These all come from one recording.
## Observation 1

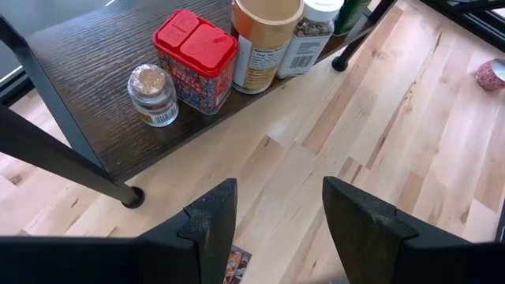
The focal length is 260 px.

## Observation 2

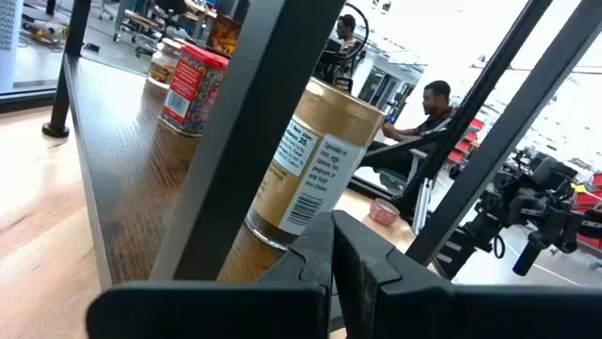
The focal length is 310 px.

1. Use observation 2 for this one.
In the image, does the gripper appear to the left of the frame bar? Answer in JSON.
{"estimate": false}
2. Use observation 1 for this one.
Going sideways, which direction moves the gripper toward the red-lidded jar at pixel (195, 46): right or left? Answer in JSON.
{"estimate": "left"}
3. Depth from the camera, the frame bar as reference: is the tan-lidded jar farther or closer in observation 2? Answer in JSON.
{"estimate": "farther"}
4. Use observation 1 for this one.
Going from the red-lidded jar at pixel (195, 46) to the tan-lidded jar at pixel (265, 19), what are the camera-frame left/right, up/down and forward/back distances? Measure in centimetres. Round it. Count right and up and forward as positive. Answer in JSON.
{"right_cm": 6, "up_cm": 2, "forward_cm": -1}
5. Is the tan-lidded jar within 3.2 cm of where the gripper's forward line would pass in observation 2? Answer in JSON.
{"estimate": true}
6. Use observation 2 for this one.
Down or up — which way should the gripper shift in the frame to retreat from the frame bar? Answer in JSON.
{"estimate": "down"}
